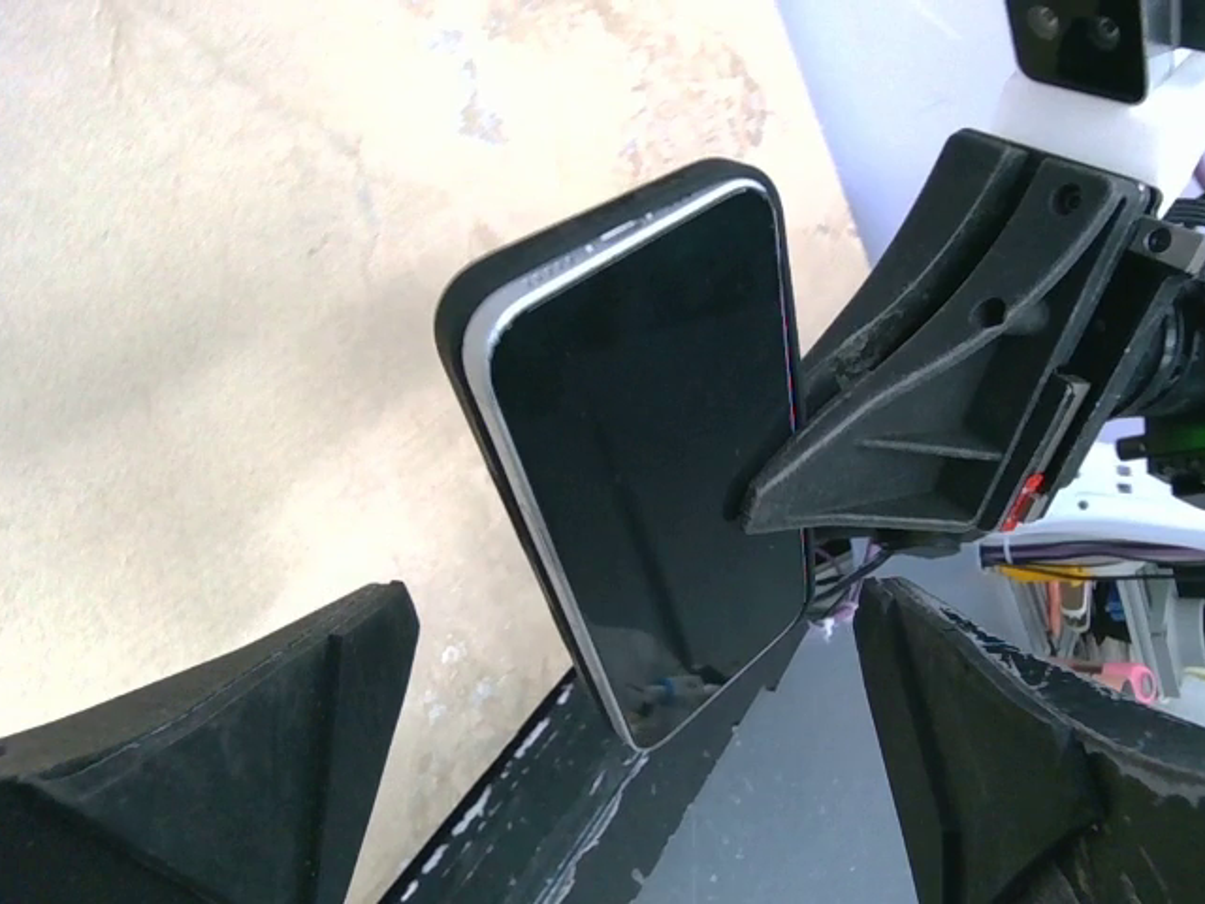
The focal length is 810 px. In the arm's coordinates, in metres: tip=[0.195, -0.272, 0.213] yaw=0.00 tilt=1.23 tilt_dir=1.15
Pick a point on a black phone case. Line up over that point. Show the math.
Black phone case: at (505, 264)
Spot straight below the gripper: (543, 599)
Gap right in the image ~ -0.034 m
Gap up in the image ~ 0.052 m
Image right, in the arm's axes = (cos(yaw), sin(yaw)) = (cos(0.00), sin(0.00)) = (1.000, 0.000)
Image up, in the arm's axes = (-sin(yaw), cos(yaw)) = (0.000, 1.000)
Move = gap right * image right + gap up * image up = -0.034 * (1.000, 0.000) + 0.052 * (0.000, 1.000) = (-0.034, 0.052) m
New position = tip + move = (0.195, -0.272) + (-0.034, 0.052) = (0.161, -0.220) m
Distance to move = sqrt((-0.034)**2 + 0.052**2) = 0.062 m
Lined up before moving (within 0.02 m)? 0.062 >= 0.02, so no
